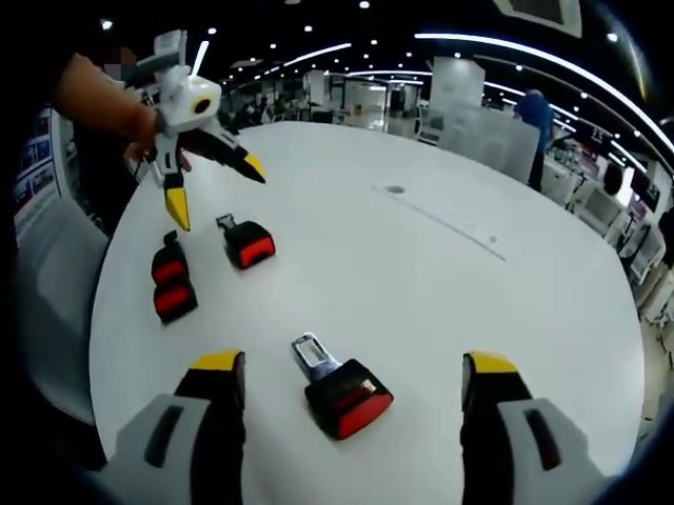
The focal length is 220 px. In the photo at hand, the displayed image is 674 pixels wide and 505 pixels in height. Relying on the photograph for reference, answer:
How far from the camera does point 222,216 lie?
1.132 ft

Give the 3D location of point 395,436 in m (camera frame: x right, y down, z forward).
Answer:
(0.037, 0.131, 0.122)

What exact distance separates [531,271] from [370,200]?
0.307 m

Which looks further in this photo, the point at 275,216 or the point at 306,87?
the point at 306,87

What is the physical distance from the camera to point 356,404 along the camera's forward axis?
11.9 centimetres

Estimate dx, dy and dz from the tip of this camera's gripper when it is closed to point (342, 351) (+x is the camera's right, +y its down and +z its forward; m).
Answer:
(-0.006, 0.018, 0.053)

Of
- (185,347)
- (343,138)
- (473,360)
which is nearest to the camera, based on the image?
(473,360)

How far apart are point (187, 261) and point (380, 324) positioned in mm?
265

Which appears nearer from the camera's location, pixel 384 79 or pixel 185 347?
pixel 185 347

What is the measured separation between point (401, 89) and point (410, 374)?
21.698 ft

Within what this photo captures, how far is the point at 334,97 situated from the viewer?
5.139m

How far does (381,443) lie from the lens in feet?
0.386

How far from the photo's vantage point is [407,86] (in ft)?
14.788

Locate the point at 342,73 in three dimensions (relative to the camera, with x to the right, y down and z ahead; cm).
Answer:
(-5.6, -551.0, 492.5)

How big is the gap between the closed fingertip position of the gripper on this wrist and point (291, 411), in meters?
0.071

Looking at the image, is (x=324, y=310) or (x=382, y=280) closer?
(x=324, y=310)

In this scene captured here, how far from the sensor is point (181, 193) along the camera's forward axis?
184mm

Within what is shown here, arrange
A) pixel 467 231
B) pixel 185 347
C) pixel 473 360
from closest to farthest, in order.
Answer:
pixel 473 360 < pixel 185 347 < pixel 467 231

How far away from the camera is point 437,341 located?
185mm

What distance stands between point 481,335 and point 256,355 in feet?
0.711

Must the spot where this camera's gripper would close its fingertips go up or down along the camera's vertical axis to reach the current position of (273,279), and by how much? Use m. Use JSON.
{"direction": "up", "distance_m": 0.038}

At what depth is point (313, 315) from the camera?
207 millimetres

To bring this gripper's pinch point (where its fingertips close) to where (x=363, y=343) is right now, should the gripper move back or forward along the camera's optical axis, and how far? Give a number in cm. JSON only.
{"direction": "forward", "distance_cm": 5.9}

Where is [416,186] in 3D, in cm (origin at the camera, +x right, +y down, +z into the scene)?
(15.9, -15.9, 45.8)

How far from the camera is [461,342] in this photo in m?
0.182

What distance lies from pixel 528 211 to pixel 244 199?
0.676 m

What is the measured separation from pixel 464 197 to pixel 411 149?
1.414ft
